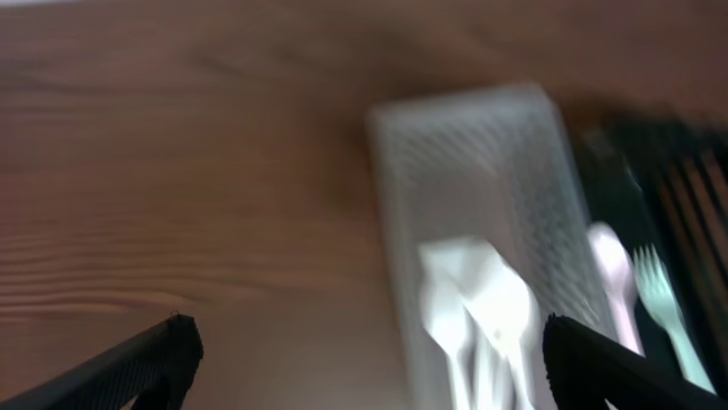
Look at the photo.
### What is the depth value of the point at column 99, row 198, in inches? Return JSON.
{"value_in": 13.6}

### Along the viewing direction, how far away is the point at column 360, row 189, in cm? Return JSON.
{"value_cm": 34.1}

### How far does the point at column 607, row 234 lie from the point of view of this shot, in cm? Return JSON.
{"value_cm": 31.1}

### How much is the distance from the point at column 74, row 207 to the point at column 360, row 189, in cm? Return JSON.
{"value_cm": 27.0}

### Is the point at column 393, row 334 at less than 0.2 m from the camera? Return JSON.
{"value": false}

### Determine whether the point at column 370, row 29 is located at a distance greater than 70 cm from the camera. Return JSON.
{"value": false}

